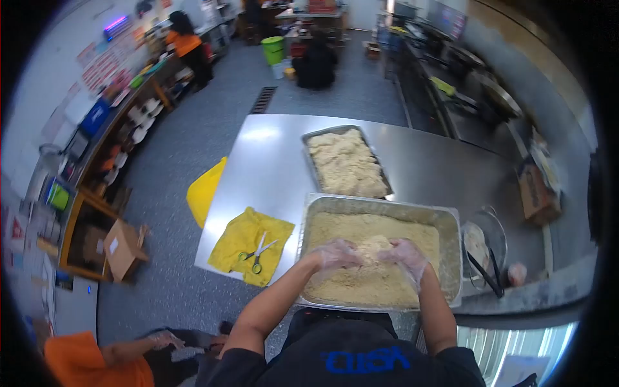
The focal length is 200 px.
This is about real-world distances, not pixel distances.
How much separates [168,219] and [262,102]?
5.774ft

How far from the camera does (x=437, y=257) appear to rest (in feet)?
1.869

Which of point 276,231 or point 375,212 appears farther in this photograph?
point 276,231

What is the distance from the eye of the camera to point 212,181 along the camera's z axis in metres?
1.227

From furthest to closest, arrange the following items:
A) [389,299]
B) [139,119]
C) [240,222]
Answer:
[139,119] > [240,222] > [389,299]

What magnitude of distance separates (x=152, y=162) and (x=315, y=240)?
2340 mm

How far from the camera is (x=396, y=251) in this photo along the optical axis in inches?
16.28

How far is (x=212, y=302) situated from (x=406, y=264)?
1506mm

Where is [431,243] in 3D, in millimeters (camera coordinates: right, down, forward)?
(475, 168, 591)

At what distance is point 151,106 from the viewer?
6.606 feet

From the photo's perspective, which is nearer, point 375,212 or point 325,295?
point 325,295

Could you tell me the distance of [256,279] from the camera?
0.618m

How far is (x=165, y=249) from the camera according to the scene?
1546 millimetres

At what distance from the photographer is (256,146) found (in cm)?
94.2

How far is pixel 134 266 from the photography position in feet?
4.803

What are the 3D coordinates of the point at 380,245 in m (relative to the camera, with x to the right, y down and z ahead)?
(0.197, 0.120, 0.447)

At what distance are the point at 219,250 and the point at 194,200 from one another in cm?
63.5

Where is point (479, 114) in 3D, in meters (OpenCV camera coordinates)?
(1.378, -0.632, 0.946)

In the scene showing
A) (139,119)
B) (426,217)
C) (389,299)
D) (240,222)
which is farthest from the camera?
(139,119)

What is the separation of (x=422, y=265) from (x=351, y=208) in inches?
11.63

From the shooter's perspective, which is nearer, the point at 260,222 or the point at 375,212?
the point at 375,212

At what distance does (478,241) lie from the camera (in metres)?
0.538

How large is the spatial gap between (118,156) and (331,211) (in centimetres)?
268.7
